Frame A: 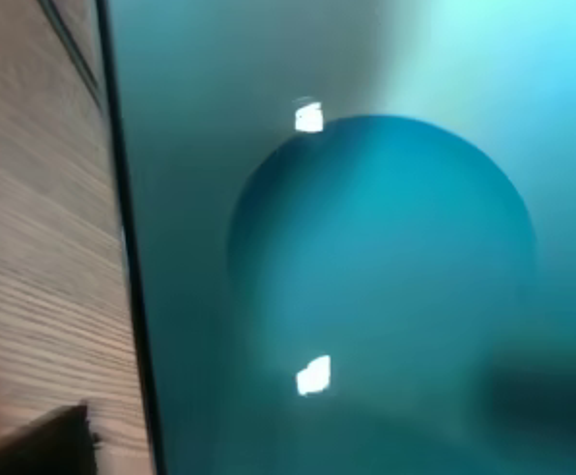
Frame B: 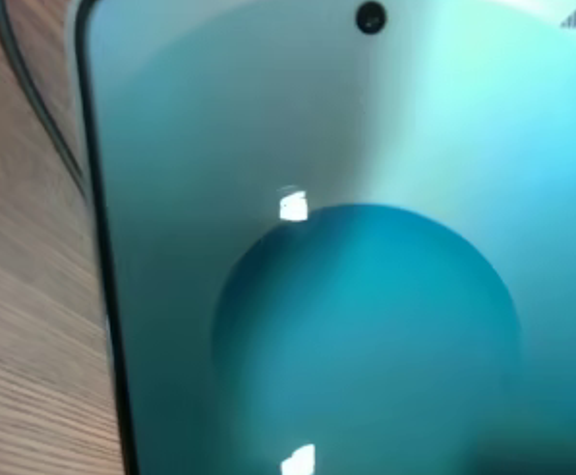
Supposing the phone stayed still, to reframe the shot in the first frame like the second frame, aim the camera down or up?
up
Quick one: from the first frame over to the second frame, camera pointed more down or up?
up
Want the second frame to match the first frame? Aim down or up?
down
